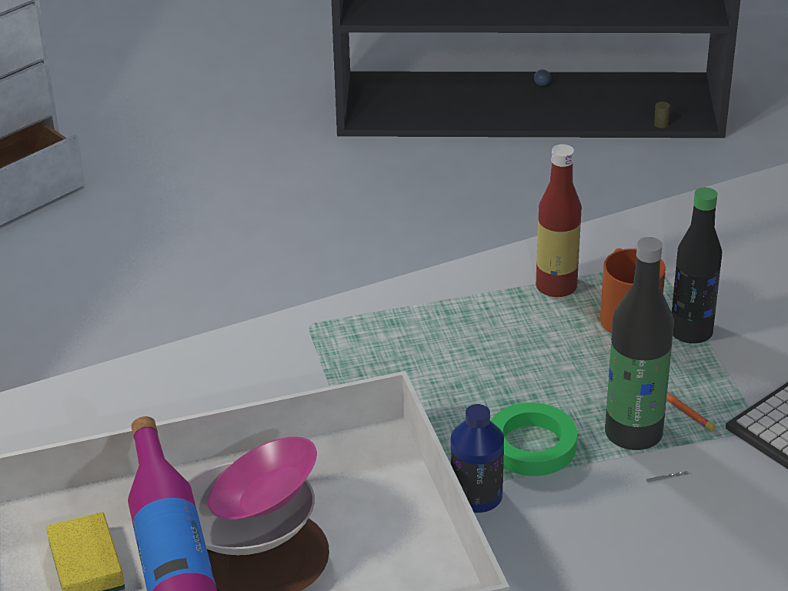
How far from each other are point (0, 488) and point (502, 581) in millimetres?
654

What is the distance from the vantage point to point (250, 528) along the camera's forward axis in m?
2.203

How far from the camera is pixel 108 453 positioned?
90.08 inches

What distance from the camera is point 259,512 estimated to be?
6.993 ft

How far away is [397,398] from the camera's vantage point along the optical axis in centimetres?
237.7

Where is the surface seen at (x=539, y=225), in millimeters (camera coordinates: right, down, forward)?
(205, -99, 2550)

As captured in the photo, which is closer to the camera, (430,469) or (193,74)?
(430,469)

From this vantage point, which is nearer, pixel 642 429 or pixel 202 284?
pixel 642 429

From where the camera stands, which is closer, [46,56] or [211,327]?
[211,327]

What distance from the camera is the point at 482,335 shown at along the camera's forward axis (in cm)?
253.7

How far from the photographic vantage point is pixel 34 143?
4.077 meters

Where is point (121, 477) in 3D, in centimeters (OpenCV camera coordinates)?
(-34.7, 23.2, 231.5)

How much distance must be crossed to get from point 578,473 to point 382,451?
254mm

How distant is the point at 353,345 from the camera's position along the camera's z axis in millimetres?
2523

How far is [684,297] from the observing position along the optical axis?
8.115 feet

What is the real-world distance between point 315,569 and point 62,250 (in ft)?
5.968

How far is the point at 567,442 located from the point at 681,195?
2.066ft
